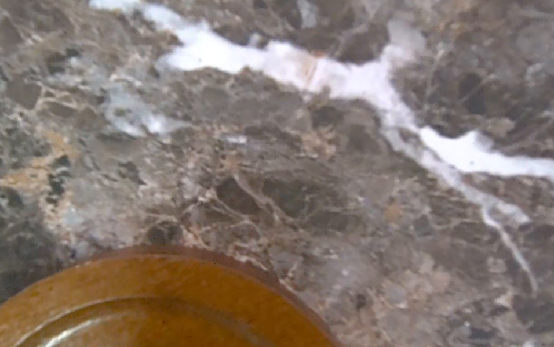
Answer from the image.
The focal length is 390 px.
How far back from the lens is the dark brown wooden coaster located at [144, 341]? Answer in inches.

around 3.4 in

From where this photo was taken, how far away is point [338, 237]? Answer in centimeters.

around 10.1 cm

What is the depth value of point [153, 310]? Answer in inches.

around 3.4 in

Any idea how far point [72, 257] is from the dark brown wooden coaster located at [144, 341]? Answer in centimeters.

around 2.7 cm

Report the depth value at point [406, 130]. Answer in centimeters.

around 10.3 cm

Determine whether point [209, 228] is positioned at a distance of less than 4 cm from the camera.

nope

